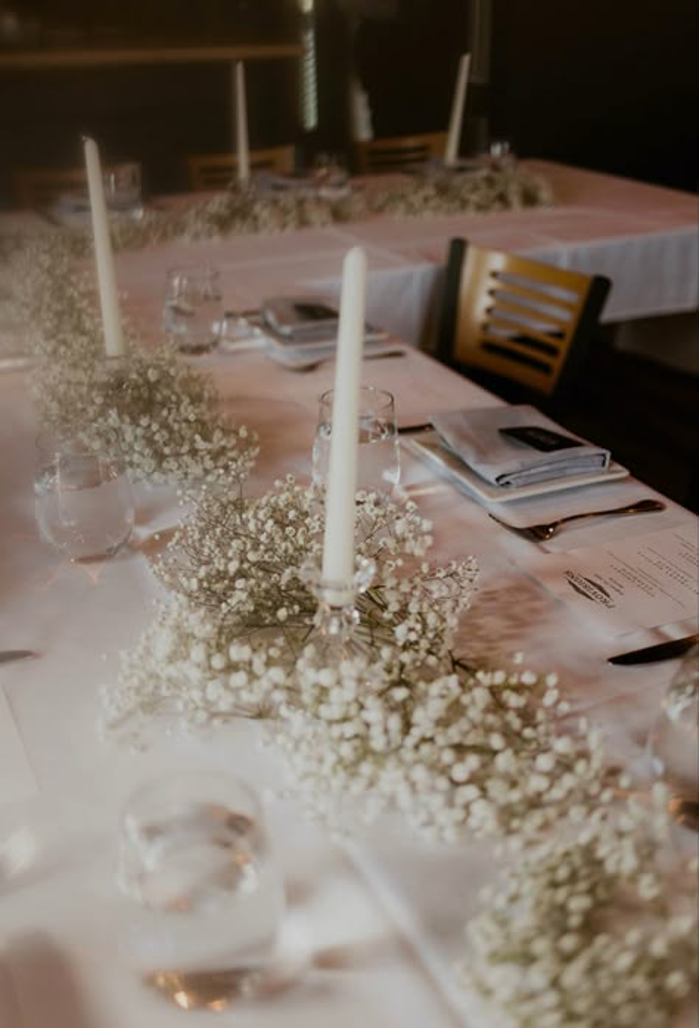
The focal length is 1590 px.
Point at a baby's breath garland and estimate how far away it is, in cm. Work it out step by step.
Position in the image: (373, 690)
Opposite edges: (161, 562), (590, 801)
Size in pixels = √((590 - 161)² + (801 - 562)²) = 491 px
Physical size ≈ 32.4 cm
Distance = focal length × physical size / size in pixels = 1590 × 32.4 / 491 = 104.9 cm
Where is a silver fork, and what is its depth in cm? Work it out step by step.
Position in the image: (589, 514)
Opposite edges: (499, 524), (662, 503)
Size in pixels = √((662 - 499)² + (524 - 503)²) = 164 px
Physical size ≈ 13.7 cm
Distance = focal length × physical size / size in pixels = 1590 × 13.7 / 164 = 132.8 cm
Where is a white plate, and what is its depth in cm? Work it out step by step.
Position in the image: (500, 493)
Opposite edges: (403, 440), (627, 475)
Size in pixels = √((627 - 403)² + (475 - 440)²) = 227 px
Physical size ≈ 20.3 cm
Distance = focal length × physical size / size in pixels = 1590 × 20.3 / 227 = 142.2 cm
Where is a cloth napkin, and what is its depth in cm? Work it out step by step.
Position in the image: (510, 450)
Opposite edges: (432, 424), (608, 466)
Size in pixels = √((608 - 432)² + (466 - 424)²) = 181 px
Physical size ≈ 16.0 cm
Distance = focal length × physical size / size in pixels = 1590 × 16.0 / 181 = 140.6 cm
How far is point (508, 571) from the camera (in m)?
1.278
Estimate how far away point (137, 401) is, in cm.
144.3
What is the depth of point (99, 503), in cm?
125.5
